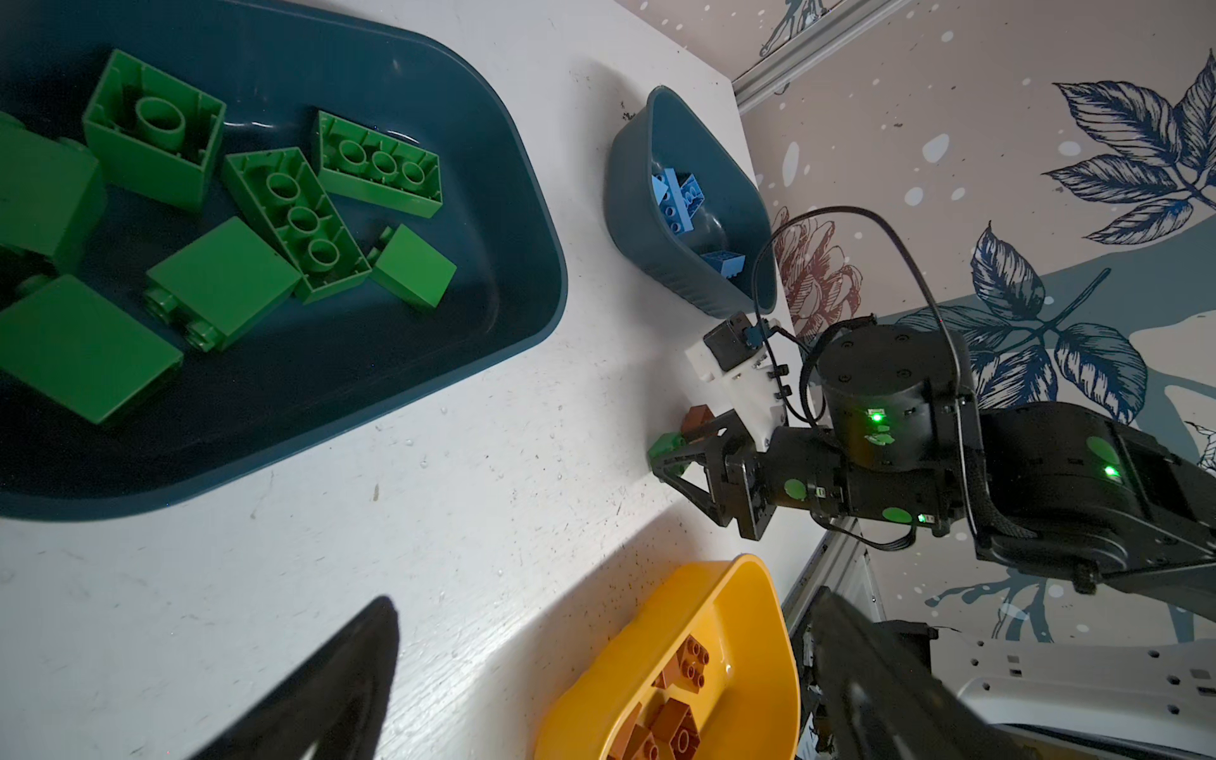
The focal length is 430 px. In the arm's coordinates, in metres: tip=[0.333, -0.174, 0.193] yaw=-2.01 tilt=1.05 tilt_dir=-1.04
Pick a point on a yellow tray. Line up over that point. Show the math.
Yellow tray: at (745, 624)
Going straight down, the gripper lands at: (349, 569)
Offset right in the picture: about 0.334 m
Offset up in the picture: about -0.062 m
Picture right, in the arm's axes = (cos(yaw), sin(yaw)) = (cos(-2.01), sin(-2.01)) = (-0.425, -0.905)
Picture up, in the arm's axes = (-sin(yaw), cos(yaw)) = (0.905, -0.425)
Move = offset right * picture right + offset up * picture up = 0.334 * (-0.425, -0.905) + (-0.062) * (0.905, -0.425) = (-0.198, -0.276) m
New position = tip + move = (0.333, -0.174) + (-0.198, -0.276) = (0.135, -0.450) m
Distance to move = sqrt((-0.198)^2 + (-0.276)^2) = 0.340 m
Lined up before moving (within 0.02 m)? 0.340 >= 0.02, so no
